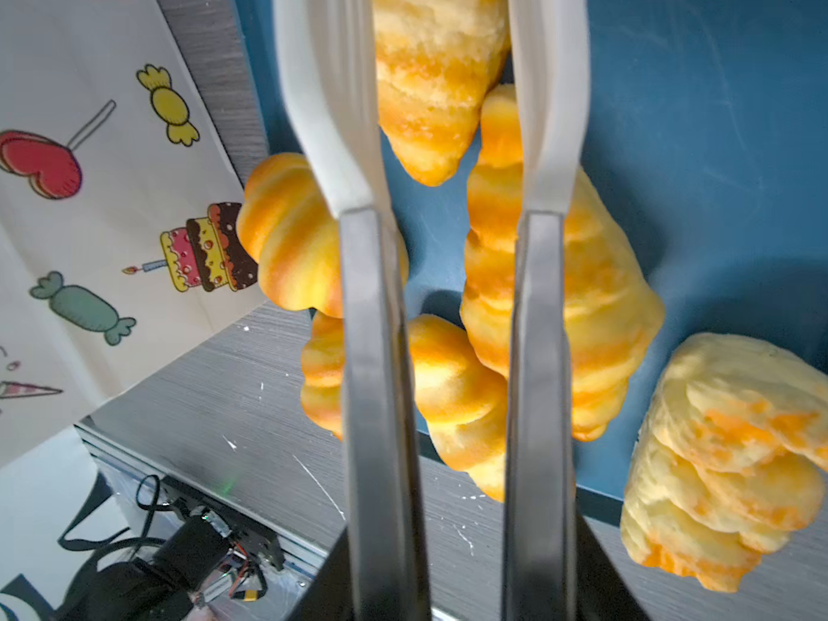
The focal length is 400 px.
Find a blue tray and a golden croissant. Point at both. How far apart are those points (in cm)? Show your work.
Blue tray: pixel (804, 33), depth ≈ 12.4 cm
Golden croissant: pixel (740, 434), depth ≈ 14.0 cm
Gap across the image ≈ 12.2 cm
Depth gap = 14.0 - 12.4 = 1.6 cm
Distance = √(gap across the image² + depth gap²) = √(12.2² + 1.6²) = 12.3 cm
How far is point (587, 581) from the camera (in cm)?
6.2
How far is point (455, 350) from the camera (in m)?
0.207
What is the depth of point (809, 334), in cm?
15.9
